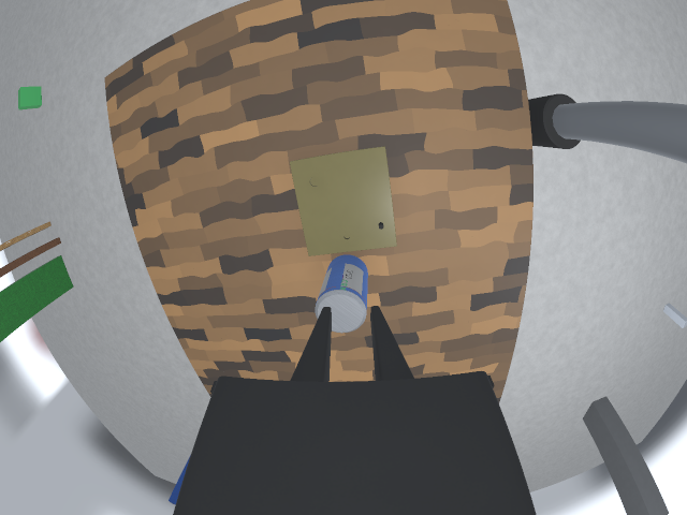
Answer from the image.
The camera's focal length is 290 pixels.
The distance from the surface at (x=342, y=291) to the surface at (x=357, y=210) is 13.3 cm.
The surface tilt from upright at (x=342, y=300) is 89°.
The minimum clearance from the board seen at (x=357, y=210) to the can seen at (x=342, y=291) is 0.6 cm.
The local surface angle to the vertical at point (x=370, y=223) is 90°.
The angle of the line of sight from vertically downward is 23°.
